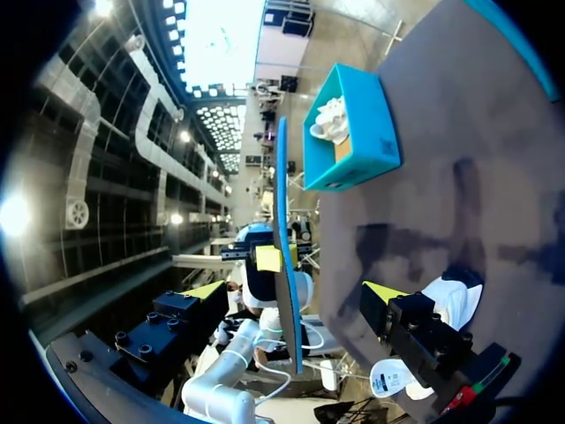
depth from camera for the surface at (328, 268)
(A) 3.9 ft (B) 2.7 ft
B
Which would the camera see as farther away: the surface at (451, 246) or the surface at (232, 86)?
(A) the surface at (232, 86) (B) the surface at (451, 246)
A
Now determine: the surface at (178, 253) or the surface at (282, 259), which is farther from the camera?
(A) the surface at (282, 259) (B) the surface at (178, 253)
B
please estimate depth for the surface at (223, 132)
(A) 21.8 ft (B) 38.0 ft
A
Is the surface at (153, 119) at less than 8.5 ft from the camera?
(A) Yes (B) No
B
